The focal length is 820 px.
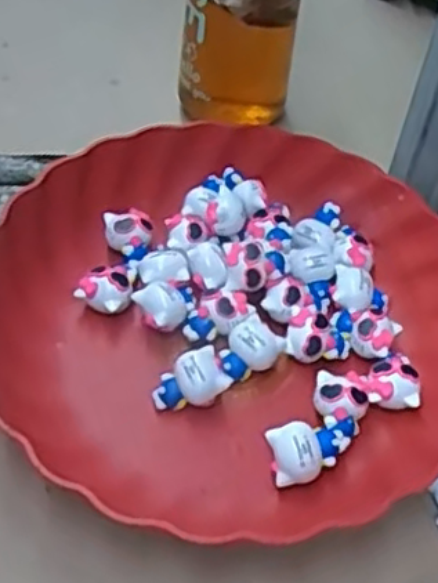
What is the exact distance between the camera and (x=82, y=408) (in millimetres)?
406

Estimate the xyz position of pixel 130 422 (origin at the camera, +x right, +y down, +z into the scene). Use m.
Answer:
(-0.041, 0.061, 0.405)

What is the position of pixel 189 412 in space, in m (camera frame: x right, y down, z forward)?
(-0.013, 0.058, 0.408)

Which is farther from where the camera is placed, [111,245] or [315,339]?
[111,245]

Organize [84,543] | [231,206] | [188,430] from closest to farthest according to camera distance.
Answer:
1. [84,543]
2. [188,430]
3. [231,206]

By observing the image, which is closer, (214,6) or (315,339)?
(315,339)

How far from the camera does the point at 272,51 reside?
51.9 centimetres

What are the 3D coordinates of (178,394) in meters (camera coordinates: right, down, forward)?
(-0.019, 0.049, 0.404)

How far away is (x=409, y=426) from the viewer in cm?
40.4

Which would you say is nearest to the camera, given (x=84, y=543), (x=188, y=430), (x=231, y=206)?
(x=84, y=543)

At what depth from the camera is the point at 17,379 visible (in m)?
0.399

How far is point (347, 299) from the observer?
0.442 meters

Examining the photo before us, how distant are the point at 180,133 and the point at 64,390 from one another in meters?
0.166

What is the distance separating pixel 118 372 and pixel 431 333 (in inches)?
6.43

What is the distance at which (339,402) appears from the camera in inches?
15.61

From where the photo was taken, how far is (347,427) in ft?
1.299

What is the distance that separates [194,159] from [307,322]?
13.1 cm

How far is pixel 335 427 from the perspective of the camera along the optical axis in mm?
393

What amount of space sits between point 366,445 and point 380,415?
0.73 inches

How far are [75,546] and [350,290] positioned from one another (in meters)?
0.186

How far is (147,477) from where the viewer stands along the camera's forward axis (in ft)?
1.272

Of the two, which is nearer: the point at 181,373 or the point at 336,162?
the point at 181,373

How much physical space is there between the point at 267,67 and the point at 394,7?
24.3cm
